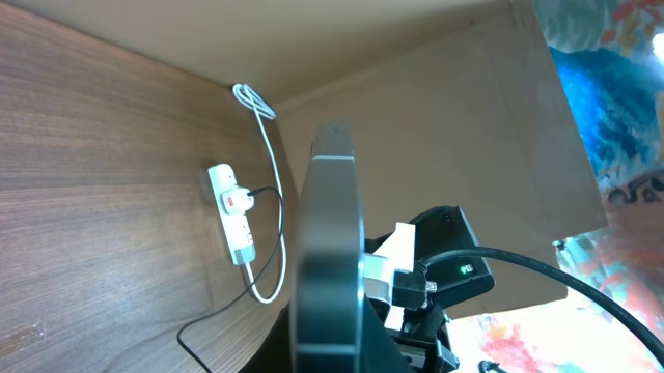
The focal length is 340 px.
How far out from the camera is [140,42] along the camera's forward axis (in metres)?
0.556

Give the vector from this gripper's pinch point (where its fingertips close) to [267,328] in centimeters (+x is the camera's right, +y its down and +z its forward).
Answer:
(-13.6, 26.3, 60.4)

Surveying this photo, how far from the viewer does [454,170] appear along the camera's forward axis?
0.925m

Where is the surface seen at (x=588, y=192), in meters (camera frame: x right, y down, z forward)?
(0.637, 0.013, 0.827)

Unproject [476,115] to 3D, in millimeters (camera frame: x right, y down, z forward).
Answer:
(389, -194, 905)

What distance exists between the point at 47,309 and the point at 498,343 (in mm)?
2508

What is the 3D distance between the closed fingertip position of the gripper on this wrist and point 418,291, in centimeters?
8.2

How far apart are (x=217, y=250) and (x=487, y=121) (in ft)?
2.444

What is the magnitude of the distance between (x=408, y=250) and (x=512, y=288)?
87.5cm

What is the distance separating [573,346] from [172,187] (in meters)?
2.543

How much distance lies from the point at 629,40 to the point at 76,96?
263.3 centimetres

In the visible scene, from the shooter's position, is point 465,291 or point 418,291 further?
point 465,291

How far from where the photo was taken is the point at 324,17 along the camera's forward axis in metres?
0.663

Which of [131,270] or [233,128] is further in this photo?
[233,128]

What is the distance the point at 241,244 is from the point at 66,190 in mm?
319

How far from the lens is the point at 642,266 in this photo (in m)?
1.956

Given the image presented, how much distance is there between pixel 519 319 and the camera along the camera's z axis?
7.125ft

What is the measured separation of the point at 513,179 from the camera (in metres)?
0.881

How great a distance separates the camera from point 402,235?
18.0cm

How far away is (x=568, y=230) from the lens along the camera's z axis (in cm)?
84.4

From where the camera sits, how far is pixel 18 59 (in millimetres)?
390

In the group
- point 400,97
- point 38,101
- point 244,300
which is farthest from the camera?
point 400,97

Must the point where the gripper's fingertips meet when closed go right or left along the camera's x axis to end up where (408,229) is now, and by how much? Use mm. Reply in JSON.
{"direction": "right", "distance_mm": 42}

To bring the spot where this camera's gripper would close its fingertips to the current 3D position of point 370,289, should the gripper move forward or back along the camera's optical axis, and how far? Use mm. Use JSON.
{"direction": "forward", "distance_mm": 57}

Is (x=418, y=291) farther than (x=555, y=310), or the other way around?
(x=555, y=310)

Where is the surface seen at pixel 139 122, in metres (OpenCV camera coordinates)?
(-0.309, -0.103, 0.534)

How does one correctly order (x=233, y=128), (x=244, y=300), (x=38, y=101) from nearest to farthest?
(x=38, y=101)
(x=244, y=300)
(x=233, y=128)
